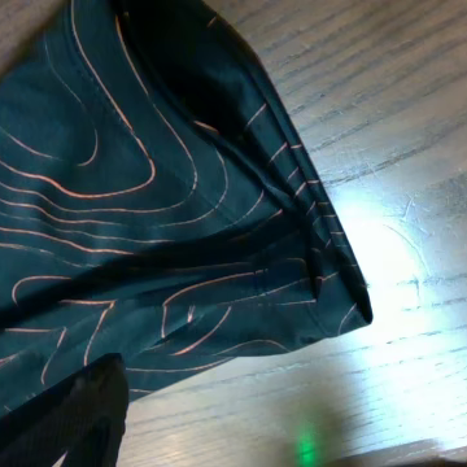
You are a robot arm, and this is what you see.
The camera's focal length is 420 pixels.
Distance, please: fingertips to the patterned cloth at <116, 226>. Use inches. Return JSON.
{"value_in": 4.2}

